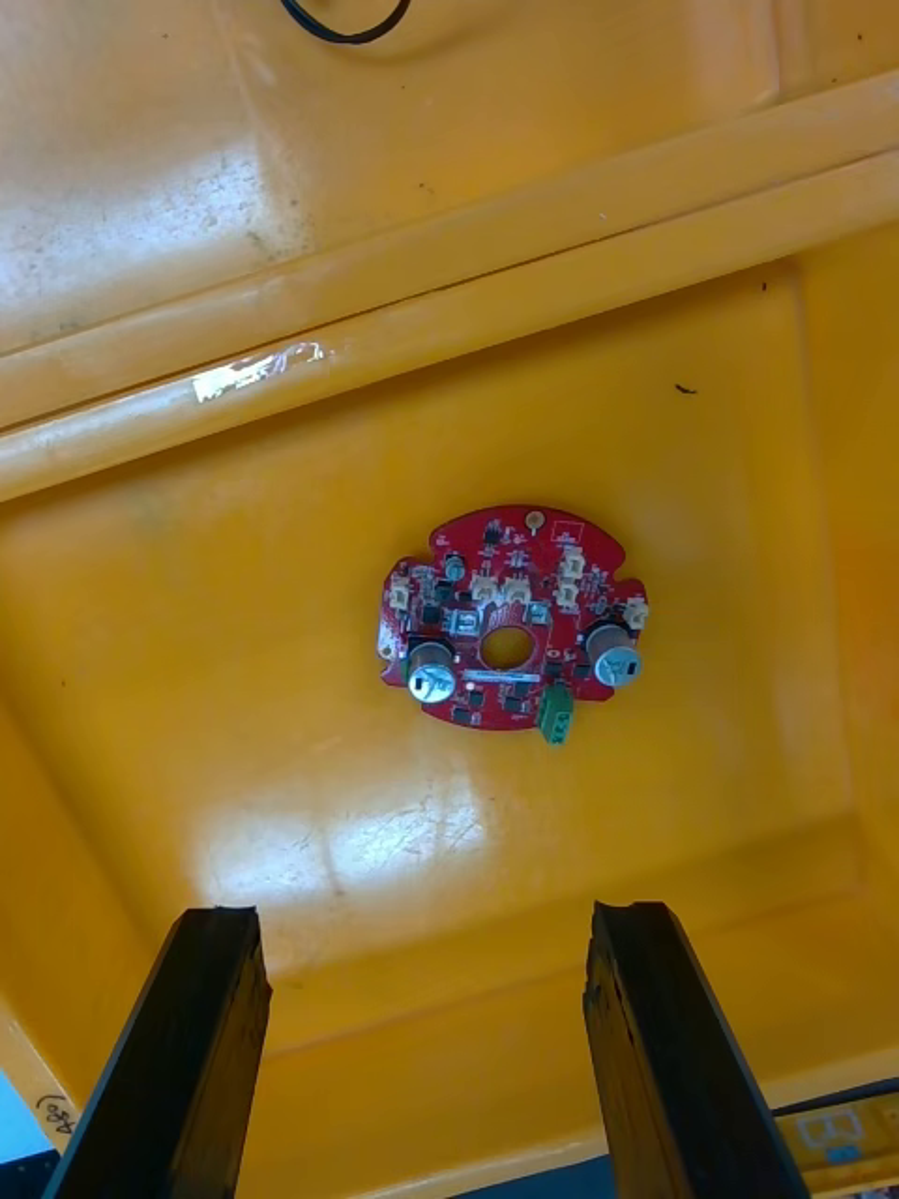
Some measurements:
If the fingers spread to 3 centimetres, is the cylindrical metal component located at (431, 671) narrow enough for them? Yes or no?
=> yes
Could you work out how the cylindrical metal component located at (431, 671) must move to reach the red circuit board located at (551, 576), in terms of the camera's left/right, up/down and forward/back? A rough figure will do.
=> right: 4 centimetres, up: 3 centimetres, back: 0 centimetres
